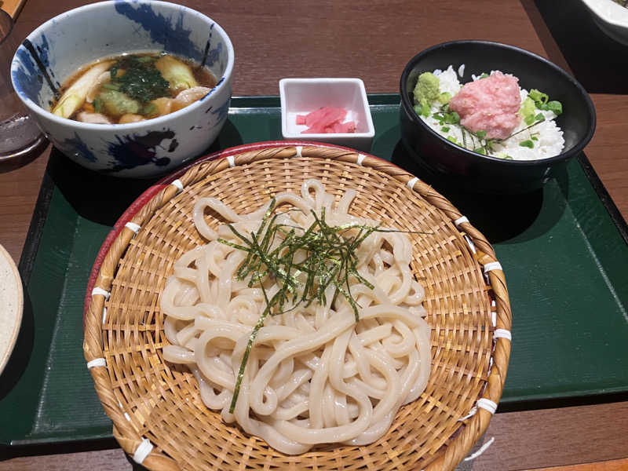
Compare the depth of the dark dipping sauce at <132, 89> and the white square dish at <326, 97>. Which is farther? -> The farther one is the white square dish.
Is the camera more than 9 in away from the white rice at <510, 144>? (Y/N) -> Y.
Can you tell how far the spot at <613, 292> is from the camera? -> Estimated at 34.7 cm.
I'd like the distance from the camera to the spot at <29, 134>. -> The spot at <29, 134> sits about 37.8 cm away.
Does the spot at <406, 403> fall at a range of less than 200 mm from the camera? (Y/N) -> N.
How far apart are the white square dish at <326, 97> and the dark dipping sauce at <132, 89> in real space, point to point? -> I get 14.6 cm.
